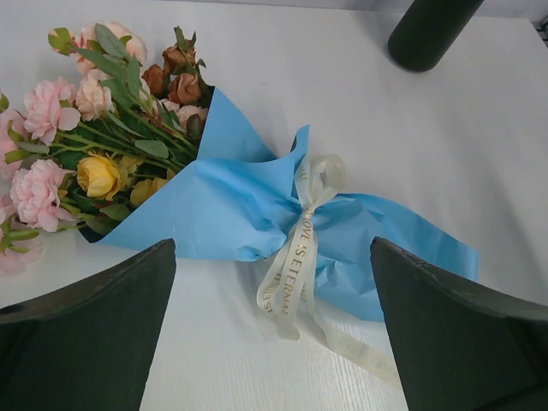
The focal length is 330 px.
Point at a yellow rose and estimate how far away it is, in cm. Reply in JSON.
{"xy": [98, 177], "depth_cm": 31.1}
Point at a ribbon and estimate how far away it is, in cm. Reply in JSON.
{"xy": [288, 282], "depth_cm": 32.9}
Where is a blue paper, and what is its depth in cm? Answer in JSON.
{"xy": [231, 207], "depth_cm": 31.1}
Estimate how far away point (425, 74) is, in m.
0.605
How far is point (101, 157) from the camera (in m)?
0.318
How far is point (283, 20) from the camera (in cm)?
58.2
